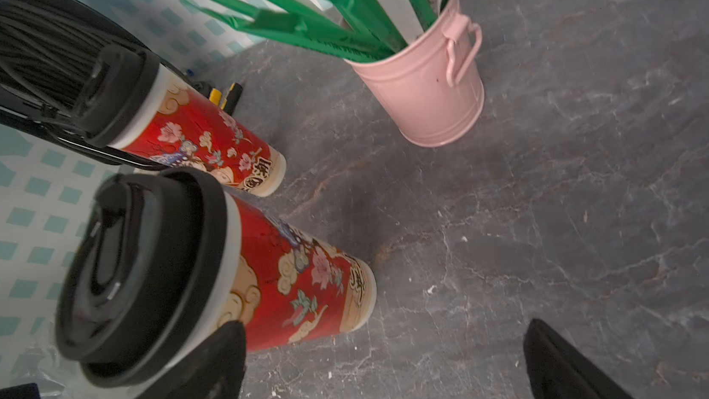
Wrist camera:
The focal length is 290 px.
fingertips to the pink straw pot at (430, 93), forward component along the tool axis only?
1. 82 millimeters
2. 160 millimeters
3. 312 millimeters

2. 160 millimeters

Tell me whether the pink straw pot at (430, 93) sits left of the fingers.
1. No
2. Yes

1. No

